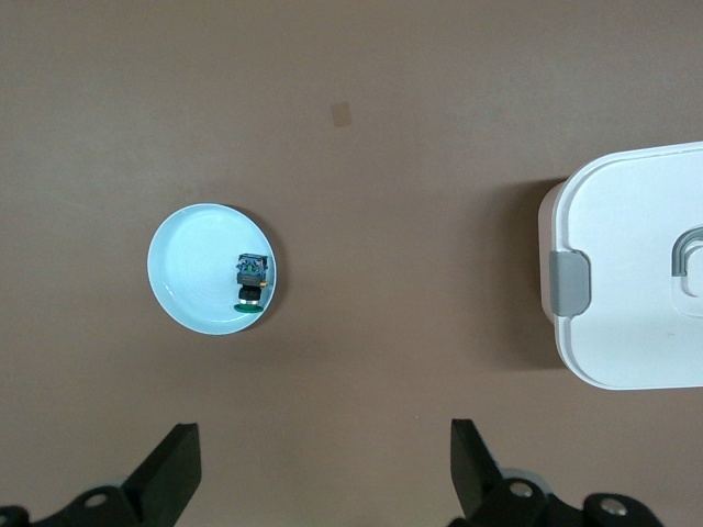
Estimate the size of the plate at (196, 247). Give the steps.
True span: about 18.3 cm
Opposite edges: (211, 204), (211, 334)
Apparent span = 334 - 204 = 130 px
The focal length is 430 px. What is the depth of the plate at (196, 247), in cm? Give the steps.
Distance from the camera = focal length * true span / apparent span = 430 * 18.3 / 130 = 60.5 cm
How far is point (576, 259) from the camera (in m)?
0.407
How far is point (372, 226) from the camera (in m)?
0.573
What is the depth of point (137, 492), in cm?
11.2
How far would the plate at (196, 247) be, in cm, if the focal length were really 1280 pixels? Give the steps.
Distance from the camera = focal length * true span / apparent span = 1280 * 18.3 / 130 = 180.2 cm
